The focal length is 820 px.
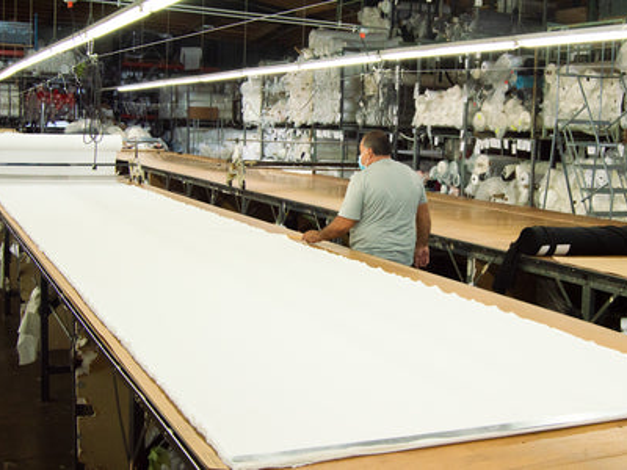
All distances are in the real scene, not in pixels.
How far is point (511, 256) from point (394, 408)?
117 inches

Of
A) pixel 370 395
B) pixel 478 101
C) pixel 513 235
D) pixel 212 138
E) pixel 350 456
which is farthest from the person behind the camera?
pixel 212 138

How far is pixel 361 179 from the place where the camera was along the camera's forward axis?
5028mm

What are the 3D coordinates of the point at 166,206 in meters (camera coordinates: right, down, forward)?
(-1.19, -0.24, 6.68)

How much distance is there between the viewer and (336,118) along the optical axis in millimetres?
12034

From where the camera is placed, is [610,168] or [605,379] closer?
[605,379]

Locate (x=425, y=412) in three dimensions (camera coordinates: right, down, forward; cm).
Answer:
(27, 43, 195)

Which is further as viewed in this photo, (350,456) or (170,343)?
(170,343)

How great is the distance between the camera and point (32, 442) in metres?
4.39

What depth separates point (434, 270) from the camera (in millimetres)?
7075

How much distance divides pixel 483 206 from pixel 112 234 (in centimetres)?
410

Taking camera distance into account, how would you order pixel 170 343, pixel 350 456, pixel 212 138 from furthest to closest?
pixel 212 138 → pixel 170 343 → pixel 350 456

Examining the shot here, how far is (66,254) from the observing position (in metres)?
4.19

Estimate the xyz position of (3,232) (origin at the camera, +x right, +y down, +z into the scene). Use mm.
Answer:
(-2699, -21, 7221)

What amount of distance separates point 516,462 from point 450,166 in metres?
8.97

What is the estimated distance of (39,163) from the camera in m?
8.49

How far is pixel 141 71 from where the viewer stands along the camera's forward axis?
69.9 feet

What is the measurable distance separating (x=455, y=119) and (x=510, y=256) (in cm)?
525

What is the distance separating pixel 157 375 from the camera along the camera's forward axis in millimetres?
2198

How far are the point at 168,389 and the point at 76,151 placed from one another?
6.95m

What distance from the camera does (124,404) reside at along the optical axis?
2802mm

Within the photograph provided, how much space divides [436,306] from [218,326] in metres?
0.91

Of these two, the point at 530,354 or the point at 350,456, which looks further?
the point at 530,354
